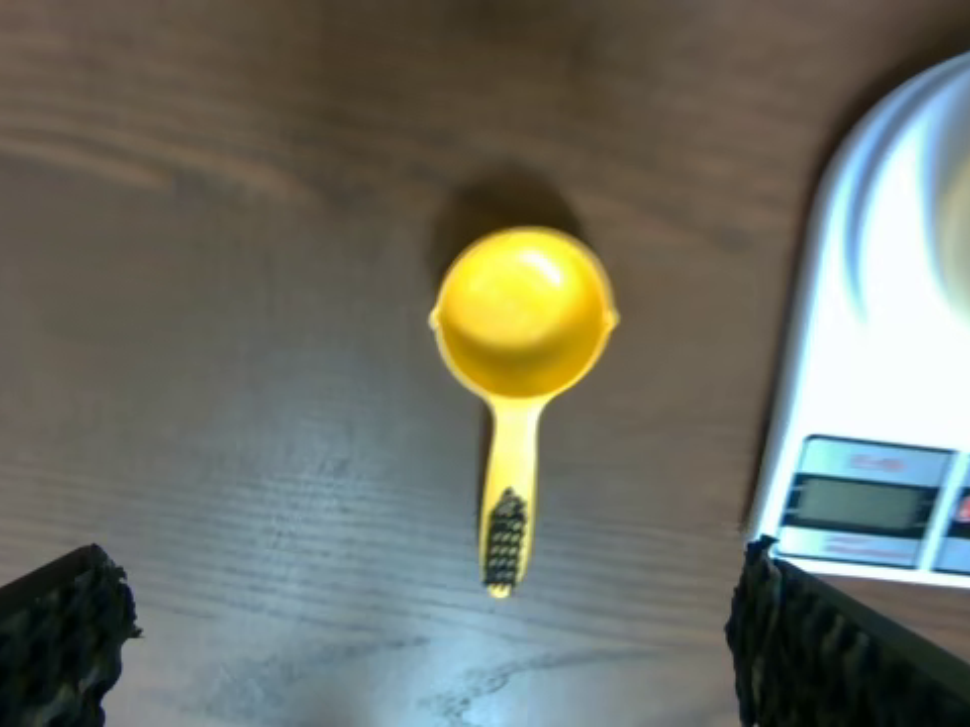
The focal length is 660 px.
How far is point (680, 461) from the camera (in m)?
0.285
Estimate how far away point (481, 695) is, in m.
0.293
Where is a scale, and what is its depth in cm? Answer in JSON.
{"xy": [918, 477], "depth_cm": 27.0}
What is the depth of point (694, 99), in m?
0.267
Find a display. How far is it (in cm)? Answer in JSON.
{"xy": [837, 501], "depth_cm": 27.1}
